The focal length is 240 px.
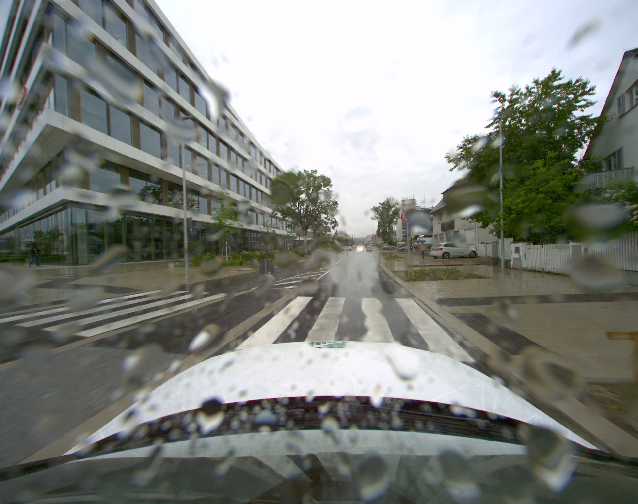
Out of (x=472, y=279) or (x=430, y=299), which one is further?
(x=472, y=279)

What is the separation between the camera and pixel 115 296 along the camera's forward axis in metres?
7.59

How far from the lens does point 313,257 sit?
31.2m

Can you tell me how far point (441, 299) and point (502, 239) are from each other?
9.14 metres

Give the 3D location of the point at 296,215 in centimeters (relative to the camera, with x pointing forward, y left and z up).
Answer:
(3778, 427, 549)

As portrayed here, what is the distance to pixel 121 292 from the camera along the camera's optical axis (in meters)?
8.20

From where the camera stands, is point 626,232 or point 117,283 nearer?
point 626,232

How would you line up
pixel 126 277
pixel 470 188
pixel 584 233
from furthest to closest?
pixel 470 188 > pixel 126 277 > pixel 584 233

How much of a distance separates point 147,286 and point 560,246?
54.7 ft

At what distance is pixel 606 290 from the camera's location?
21.4 ft

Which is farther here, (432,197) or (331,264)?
(331,264)

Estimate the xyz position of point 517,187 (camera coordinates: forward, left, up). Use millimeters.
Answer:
(12852, -10441, 3357)

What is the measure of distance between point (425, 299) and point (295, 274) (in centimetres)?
766

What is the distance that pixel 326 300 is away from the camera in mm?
6815

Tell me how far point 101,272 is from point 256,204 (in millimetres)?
36735

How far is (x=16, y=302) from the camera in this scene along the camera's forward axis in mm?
6642

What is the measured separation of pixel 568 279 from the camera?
370 inches

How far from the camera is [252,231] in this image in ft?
165

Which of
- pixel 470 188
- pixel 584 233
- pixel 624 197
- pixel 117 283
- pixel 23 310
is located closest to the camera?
pixel 23 310

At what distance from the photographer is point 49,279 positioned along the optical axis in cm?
1020

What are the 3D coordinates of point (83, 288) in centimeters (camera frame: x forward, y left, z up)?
(880, 886, -138)

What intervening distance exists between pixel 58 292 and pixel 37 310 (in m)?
2.67

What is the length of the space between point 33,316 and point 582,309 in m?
12.0
